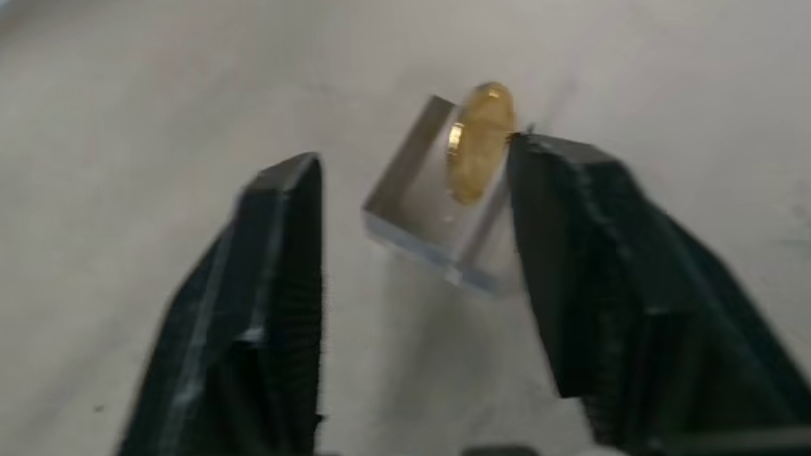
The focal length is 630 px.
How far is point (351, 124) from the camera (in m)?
0.151
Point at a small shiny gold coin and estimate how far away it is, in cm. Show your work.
Pixel: (482, 128)
Endpoints: (451, 192), (504, 87)
Size in the image = sqrt((504 - 451)^2 + (192 - 87)^2) = 118 px
Real size ≈ 2.2 cm
Distance = focal length * real size / size in the image = 630 * 2.2 / 118 = 11.7 cm
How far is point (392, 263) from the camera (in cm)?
13.3
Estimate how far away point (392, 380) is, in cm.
12.2
